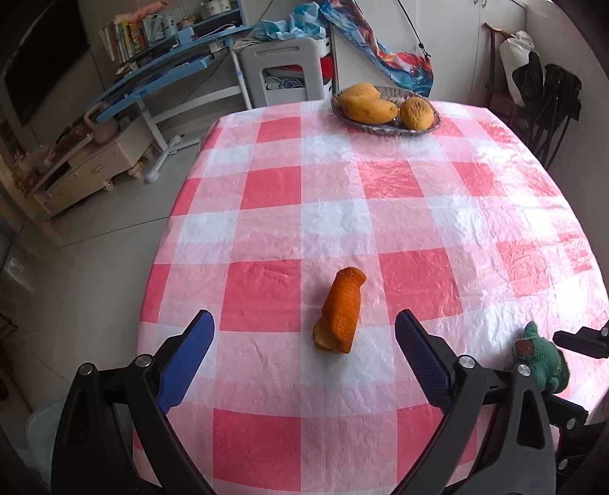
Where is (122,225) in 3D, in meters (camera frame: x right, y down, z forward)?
(-0.914, -0.111, 0.925)

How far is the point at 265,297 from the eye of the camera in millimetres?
160

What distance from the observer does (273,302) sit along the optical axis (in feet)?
0.517

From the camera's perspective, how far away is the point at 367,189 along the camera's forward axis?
0.673 ft

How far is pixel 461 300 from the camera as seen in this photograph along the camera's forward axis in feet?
0.451

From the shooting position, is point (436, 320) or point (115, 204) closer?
point (436, 320)

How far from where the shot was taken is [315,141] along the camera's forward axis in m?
0.256

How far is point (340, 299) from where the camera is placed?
134 mm

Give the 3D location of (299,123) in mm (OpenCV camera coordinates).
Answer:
(-5, -166, 283)

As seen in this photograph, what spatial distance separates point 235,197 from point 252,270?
0.086 m

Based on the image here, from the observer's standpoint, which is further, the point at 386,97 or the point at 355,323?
the point at 386,97

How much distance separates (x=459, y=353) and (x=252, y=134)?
1.065 feet

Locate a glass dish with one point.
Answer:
[385,128]

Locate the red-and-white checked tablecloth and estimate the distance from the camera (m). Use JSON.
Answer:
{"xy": [343, 213], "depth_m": 0.193}

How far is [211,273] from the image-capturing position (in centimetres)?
17.6

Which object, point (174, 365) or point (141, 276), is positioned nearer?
point (174, 365)

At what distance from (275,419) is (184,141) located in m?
1.534

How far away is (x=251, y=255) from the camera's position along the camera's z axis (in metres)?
0.181

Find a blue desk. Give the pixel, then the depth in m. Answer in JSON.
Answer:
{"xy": [168, 76], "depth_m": 0.563}

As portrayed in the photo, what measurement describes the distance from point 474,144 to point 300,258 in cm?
27.8
